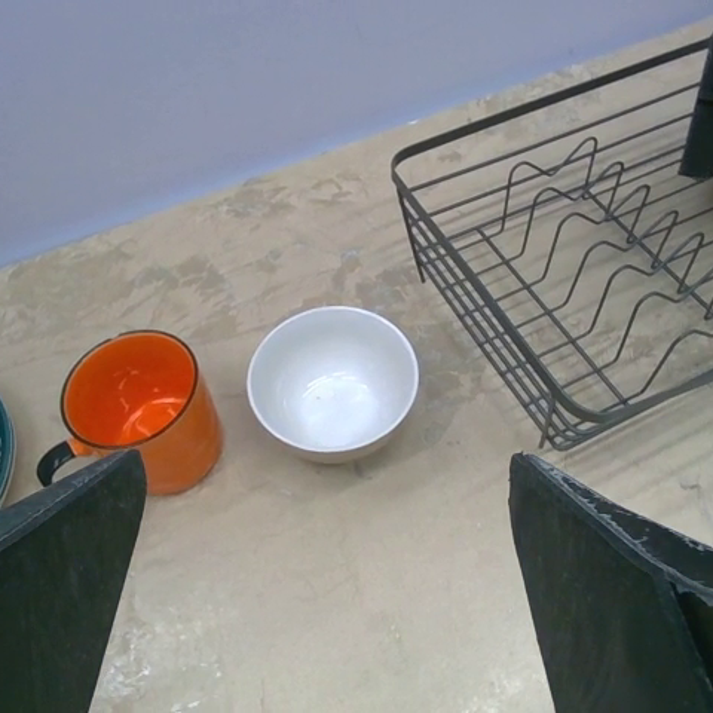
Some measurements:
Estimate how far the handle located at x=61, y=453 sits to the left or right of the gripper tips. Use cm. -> 17cm to the left
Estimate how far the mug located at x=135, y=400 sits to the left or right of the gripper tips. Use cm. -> 15cm to the left
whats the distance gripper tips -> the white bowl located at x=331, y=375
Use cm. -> approx. 33cm
